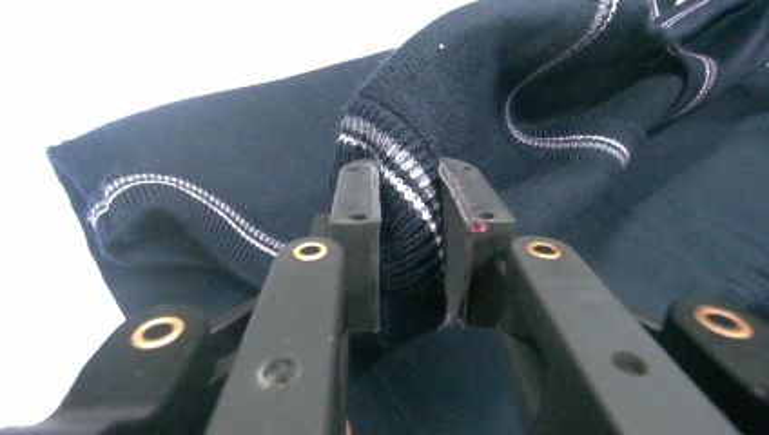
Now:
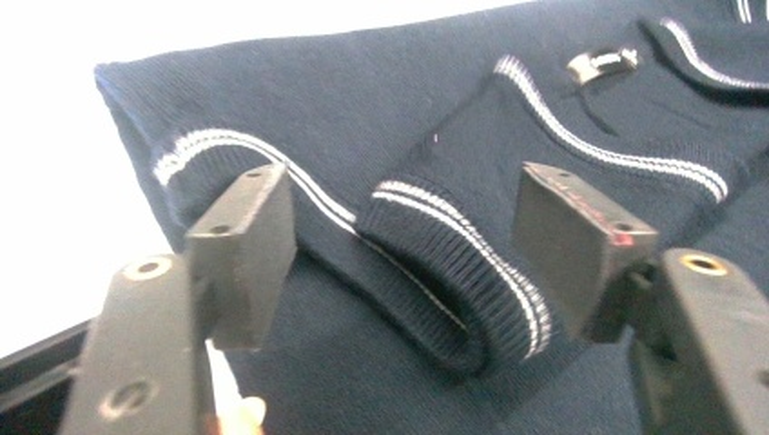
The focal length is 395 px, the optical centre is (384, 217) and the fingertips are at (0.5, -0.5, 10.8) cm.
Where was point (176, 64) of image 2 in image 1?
[109, 130]
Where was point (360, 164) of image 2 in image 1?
[285, 194]
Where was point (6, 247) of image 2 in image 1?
out of view
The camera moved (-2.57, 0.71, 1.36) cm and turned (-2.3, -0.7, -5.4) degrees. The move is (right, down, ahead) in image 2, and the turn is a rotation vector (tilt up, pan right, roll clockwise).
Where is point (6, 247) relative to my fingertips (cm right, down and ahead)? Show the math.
Match in image 1: out of view, so can't triangulate
Estimated depth ≈ 14.2 cm
Right of the camera = (x − centre x) × depth ÷ focal length = (6 − 384) × 14.2 ÷ 395 = -13.6 cm
Down from the camera = (y − centre y) × depth ÷ focal length = (247 − 217) × 14.2 ÷ 395 = 1.1 cm
From the fingertips = (right, down, depth) − fingertips = (-13.6, 1.1, 14.2) − (0.5, -0.5, 10.8) = (-14.1, 1.6, 3.4) cm
Would the fingertips close on that exact spot? no
